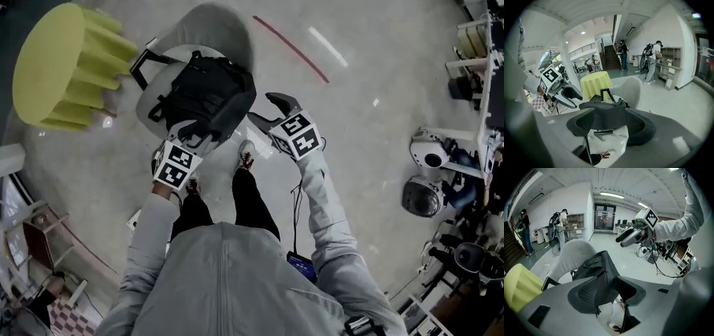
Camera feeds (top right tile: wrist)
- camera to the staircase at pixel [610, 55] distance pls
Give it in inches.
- 168.0 inches
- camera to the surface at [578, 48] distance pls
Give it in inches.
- 210.1 inches
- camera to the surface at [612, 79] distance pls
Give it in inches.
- 72.7 inches
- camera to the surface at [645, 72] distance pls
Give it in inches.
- 68.3 inches
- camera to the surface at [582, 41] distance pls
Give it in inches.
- 195.0 inches
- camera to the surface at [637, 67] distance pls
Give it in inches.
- 107.0 inches
